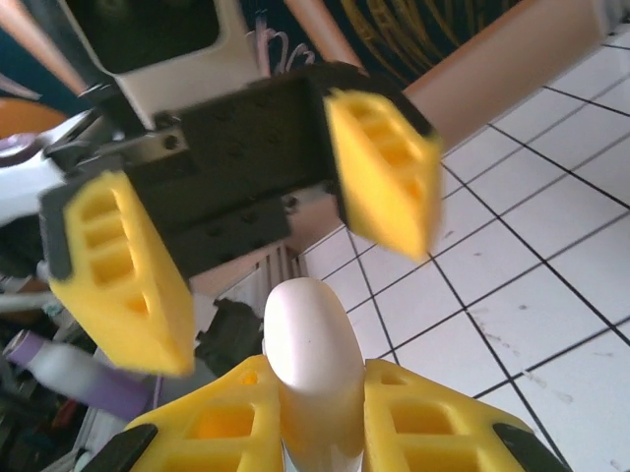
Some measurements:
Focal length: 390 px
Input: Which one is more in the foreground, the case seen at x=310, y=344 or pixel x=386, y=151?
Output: case seen at x=310, y=344
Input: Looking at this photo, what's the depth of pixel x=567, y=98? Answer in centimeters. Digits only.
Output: 57.8
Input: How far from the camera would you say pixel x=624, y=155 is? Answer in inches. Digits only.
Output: 17.8
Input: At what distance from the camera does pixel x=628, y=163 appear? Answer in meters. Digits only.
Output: 0.443
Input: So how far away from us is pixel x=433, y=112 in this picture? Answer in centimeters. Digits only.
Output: 71.6
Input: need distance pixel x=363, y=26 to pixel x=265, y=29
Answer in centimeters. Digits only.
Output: 16.0
